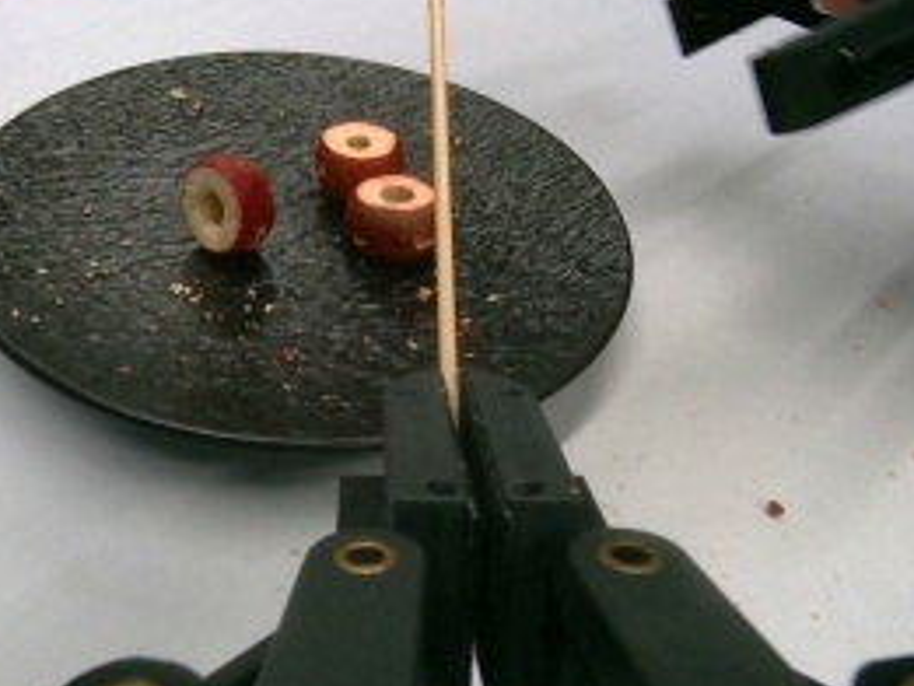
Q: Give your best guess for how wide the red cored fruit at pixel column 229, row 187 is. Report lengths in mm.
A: Around 27 mm, I'd say.
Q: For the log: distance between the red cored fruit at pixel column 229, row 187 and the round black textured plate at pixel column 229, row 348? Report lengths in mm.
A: It's about 49 mm.
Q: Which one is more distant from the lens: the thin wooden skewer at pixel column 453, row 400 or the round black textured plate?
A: The round black textured plate is the more distant one.
